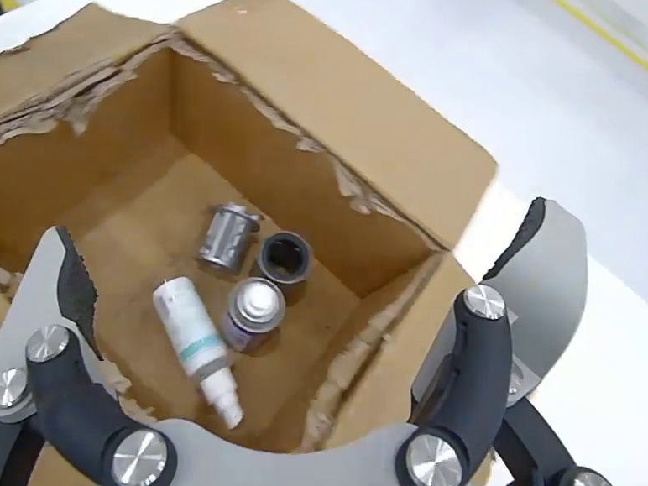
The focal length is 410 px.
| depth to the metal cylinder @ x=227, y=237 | 0.39 m. |
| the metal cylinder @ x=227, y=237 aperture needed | 0.04 m. |
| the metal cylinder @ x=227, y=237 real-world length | 0.06 m. |
